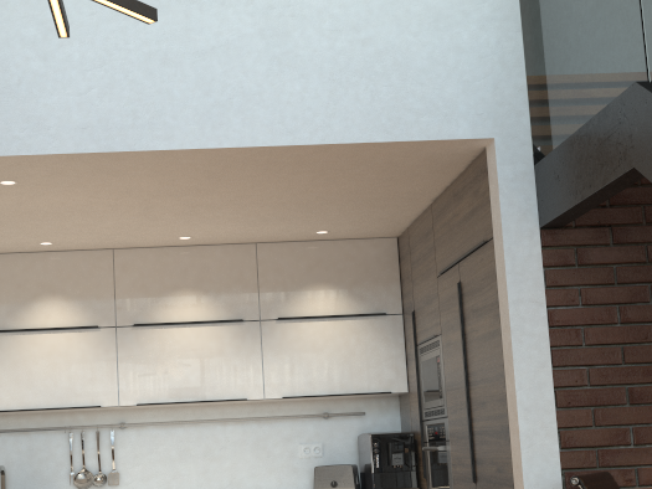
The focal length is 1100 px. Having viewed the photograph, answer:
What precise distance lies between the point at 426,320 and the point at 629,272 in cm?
158

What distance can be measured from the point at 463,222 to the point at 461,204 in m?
0.10

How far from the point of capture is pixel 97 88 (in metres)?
4.57

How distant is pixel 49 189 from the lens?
5.04 metres

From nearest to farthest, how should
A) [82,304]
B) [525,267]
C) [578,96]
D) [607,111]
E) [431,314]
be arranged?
[607,111] → [578,96] → [525,267] → [431,314] → [82,304]

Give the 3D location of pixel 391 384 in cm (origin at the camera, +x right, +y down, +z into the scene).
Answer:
(39, 84, 659)

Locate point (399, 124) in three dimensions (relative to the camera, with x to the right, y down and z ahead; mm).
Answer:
(303, -500, 4706)

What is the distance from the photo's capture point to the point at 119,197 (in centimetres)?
531

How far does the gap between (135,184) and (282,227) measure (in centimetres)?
136

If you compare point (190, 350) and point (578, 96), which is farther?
point (190, 350)

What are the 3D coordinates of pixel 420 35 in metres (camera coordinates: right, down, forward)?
(0.40, -0.89, 4.79)

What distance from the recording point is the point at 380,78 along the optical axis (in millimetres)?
4733

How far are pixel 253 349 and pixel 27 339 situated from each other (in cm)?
134

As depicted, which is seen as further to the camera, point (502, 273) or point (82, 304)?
point (82, 304)

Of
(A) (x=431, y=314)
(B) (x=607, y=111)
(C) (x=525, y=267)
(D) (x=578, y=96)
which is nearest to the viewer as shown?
(B) (x=607, y=111)

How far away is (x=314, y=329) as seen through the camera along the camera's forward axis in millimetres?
6593

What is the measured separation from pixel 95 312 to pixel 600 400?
3.11m

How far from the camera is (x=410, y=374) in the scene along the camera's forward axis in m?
6.55

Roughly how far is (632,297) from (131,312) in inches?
119

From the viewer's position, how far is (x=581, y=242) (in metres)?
4.71

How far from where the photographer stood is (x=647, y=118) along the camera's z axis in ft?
11.9

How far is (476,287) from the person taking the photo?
5088mm

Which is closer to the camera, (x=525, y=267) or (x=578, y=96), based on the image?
(x=578, y=96)
